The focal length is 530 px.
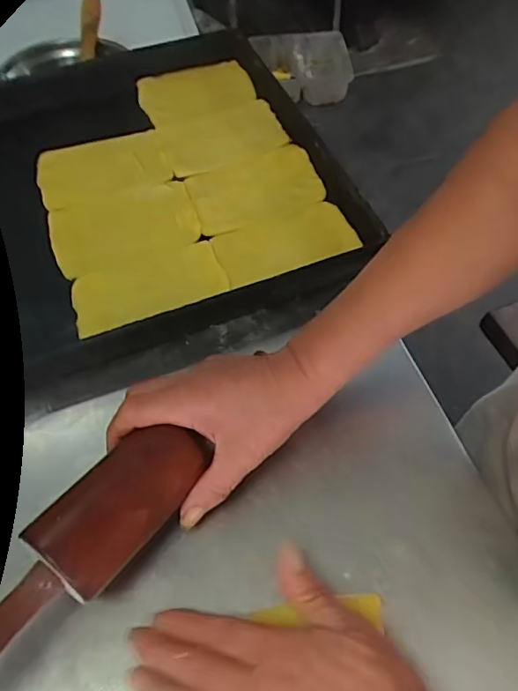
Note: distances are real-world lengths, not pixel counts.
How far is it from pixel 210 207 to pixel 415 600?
0.407 metres

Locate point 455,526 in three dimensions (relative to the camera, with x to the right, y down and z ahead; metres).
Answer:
(0.148, 0.136, 0.400)

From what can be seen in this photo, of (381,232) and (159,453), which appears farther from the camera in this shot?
(381,232)

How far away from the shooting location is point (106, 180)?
1.876ft

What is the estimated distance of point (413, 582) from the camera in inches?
15.09

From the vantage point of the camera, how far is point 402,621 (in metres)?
0.371

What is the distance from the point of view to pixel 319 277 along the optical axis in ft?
1.610

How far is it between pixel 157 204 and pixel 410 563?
407 mm

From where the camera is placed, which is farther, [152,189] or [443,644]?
[152,189]

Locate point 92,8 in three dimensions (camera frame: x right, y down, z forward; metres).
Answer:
(-0.242, -0.489, 0.771)

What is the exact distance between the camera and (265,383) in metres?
0.372

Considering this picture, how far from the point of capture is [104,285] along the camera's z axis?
1.693ft

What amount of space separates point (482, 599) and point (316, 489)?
0.137 m

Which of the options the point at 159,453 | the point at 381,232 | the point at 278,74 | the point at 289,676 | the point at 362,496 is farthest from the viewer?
the point at 278,74

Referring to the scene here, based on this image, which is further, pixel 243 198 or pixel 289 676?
pixel 243 198

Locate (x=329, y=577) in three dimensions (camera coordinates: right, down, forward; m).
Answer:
(0.051, 0.167, 0.382)

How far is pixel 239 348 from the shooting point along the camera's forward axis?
482 mm

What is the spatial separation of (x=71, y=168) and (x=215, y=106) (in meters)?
0.185

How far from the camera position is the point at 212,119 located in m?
0.624

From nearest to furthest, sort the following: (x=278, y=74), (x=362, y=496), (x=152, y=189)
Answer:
(x=362, y=496) < (x=152, y=189) < (x=278, y=74)

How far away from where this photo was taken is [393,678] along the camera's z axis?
28.7 centimetres

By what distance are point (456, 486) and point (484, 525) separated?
0.035 m
